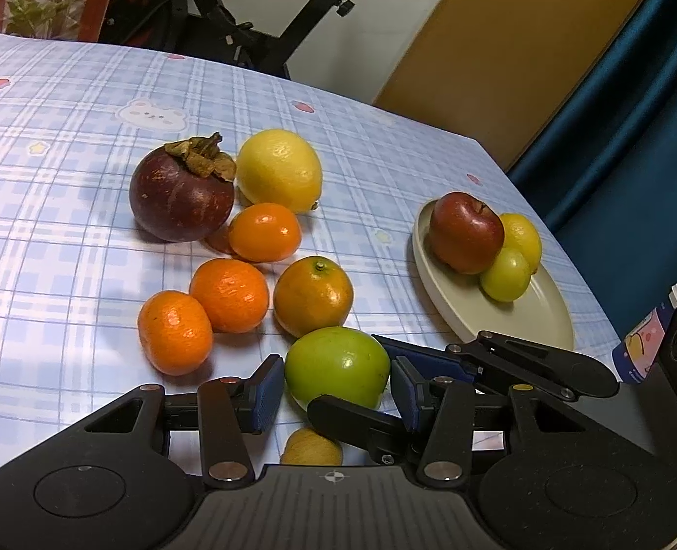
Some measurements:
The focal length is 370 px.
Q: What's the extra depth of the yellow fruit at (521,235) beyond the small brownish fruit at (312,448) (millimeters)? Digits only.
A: 188
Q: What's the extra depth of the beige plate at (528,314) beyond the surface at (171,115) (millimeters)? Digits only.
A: 47
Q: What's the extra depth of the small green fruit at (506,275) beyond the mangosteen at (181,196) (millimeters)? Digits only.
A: 117
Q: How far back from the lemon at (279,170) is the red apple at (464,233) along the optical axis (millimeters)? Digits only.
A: 50
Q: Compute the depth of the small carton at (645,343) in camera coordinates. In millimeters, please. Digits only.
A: 319
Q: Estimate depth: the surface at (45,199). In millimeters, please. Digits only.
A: 172
